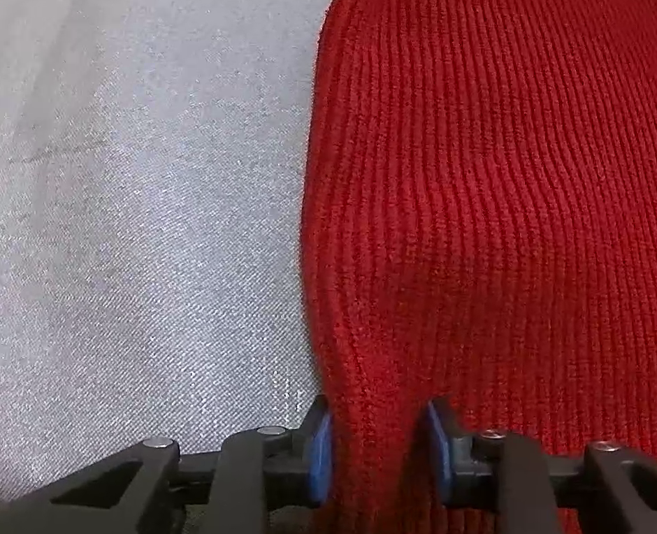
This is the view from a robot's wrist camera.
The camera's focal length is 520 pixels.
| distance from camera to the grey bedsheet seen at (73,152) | 204 mm. |
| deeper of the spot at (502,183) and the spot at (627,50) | The spot at (627,50). |
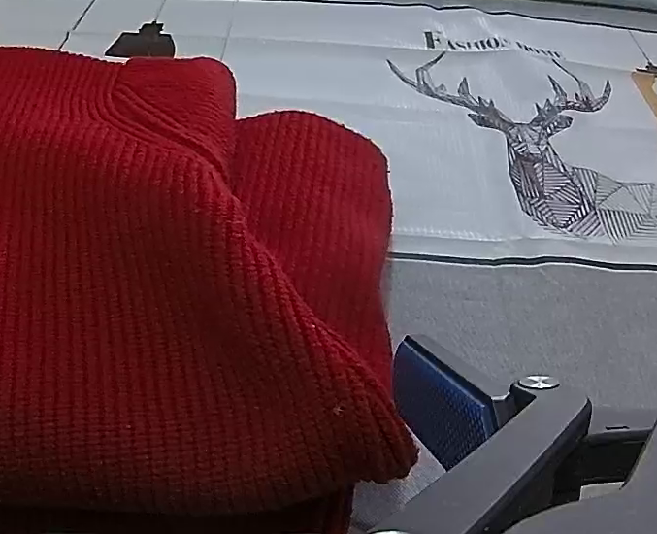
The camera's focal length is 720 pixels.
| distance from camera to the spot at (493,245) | 423 mm. |
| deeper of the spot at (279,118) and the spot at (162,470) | The spot at (279,118). |
